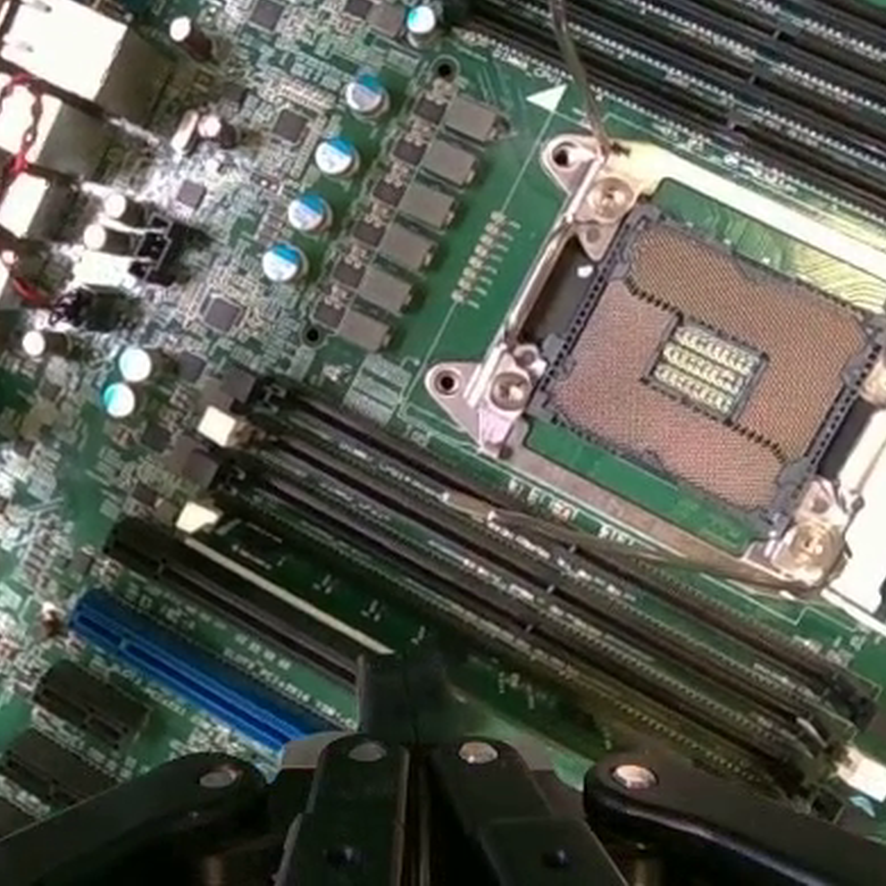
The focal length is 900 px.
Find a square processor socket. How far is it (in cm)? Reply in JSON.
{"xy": [703, 364], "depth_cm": 19.2}
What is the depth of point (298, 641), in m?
0.200
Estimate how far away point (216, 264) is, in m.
0.211
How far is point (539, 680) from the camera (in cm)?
19.9
